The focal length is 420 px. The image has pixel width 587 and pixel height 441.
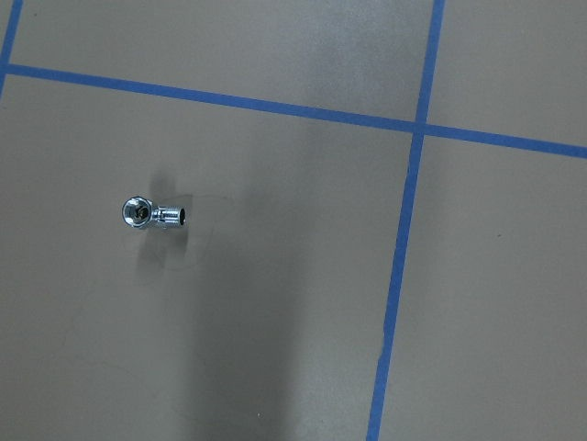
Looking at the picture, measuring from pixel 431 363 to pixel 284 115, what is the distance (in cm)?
25.6

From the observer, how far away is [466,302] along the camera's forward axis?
1.212 ft

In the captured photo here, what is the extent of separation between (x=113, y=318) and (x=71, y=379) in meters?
0.067

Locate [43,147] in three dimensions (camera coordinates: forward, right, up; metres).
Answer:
(0.400, -0.237, 0.068)

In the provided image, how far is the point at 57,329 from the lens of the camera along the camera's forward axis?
15.16 inches

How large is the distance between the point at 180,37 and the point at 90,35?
0.088m

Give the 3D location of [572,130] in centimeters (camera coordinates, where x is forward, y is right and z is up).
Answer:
(37.6, 24.9, 7.8)

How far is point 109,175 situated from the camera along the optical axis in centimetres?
39.5

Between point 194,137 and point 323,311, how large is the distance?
0.650ft

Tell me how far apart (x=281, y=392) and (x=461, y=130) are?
0.284m

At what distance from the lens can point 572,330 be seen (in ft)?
1.191

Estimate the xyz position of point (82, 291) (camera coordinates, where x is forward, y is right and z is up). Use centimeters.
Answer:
(38.7, -19.4, -6.7)

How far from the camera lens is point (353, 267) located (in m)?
0.377

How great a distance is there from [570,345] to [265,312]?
0.265m

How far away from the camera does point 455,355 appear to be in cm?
36.6

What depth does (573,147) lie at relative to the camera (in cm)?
37.5

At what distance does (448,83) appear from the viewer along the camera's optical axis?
1.264ft

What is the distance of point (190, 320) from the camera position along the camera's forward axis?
1.247 feet
